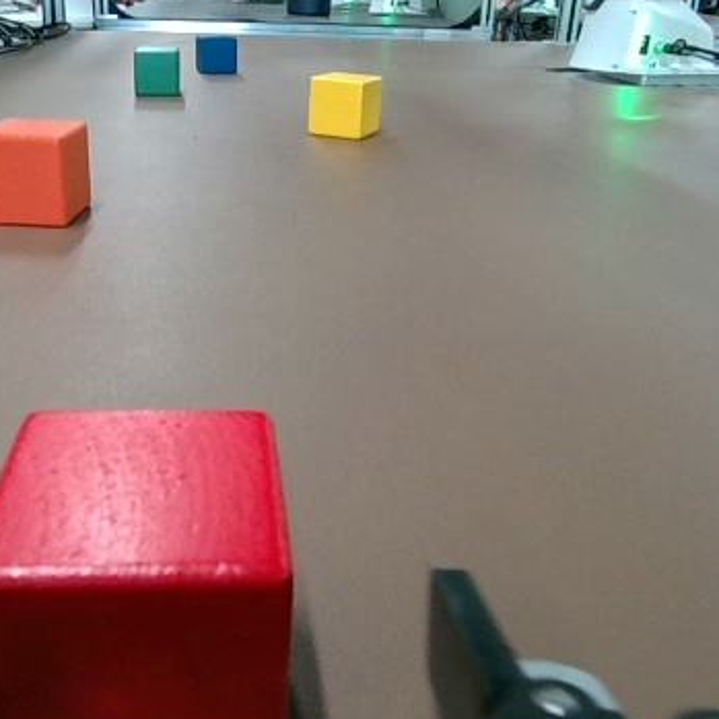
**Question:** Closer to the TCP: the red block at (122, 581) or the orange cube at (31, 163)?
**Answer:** red block

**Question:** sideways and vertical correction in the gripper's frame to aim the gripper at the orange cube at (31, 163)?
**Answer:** left by 10.8 cm, up by 10.4 cm

